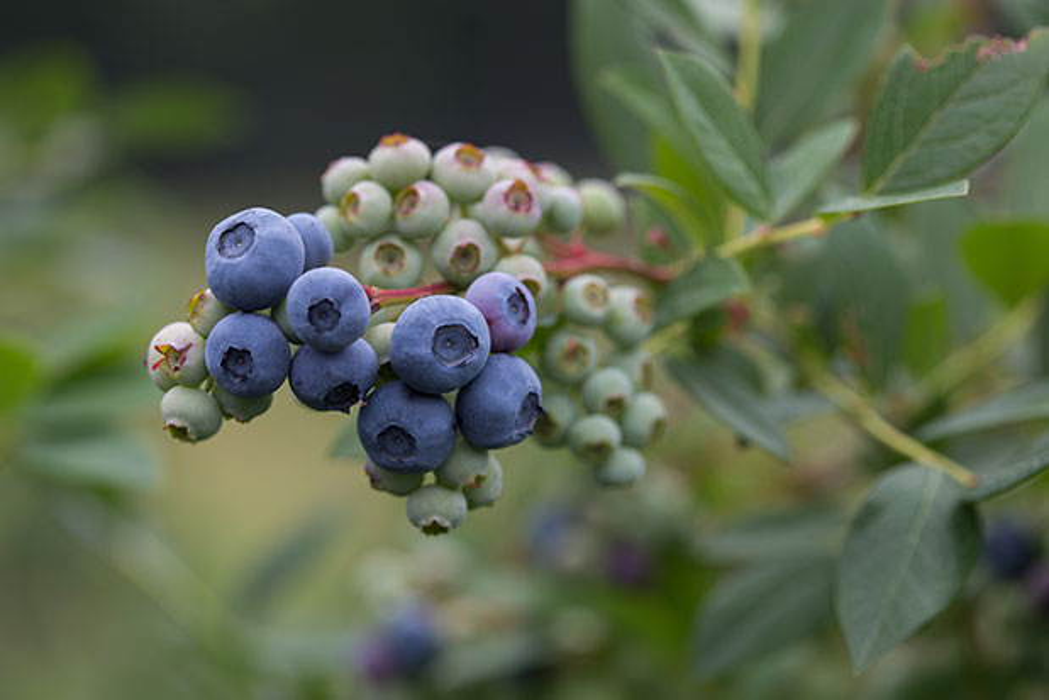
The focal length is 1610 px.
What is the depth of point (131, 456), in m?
0.396
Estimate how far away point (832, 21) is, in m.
0.361
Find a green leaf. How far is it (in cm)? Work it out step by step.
Pixel: (904, 558)
Edge pixels: (853, 665), (943, 475)
Size in pixels = √((943 - 853)² + (665 - 475)²) = 210 px
Physical size ≈ 3.9 cm
Distance from the camera = focal length × physical size / size in pixels = 1610 × 3.9 / 210 = 29.9 cm
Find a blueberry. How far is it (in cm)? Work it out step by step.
Pixel: (253, 258)
Edge pixels: (222, 302), (282, 217)
Size in pixels = √((282 - 222)² + (302 - 217)²) = 104 px
Physical size ≈ 1.6 cm
Distance from the camera = focal length × physical size / size in pixels = 1610 × 1.6 / 104 = 24.8 cm
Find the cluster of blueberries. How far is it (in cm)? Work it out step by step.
Pixel: (436, 338)
Edge pixels: (166, 327), (639, 343)
Size in pixels = √((639 - 166)² + (343 - 327)²) = 473 px
Physical size ≈ 7.6 cm
Distance from the camera = focal length × physical size / size in pixels = 1610 × 7.6 / 473 = 25.9 cm
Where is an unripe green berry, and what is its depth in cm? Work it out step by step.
Pixel: (463, 251)
Edge pixels: (439, 272), (487, 231)
Size in pixels = √((487 - 439)² + (272 - 231)²) = 63 px
Physical size ≈ 1.1 cm
Distance from the camera = focal length × physical size / size in pixels = 1610 × 1.1 / 63 = 28.1 cm
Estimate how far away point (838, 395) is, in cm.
35.5
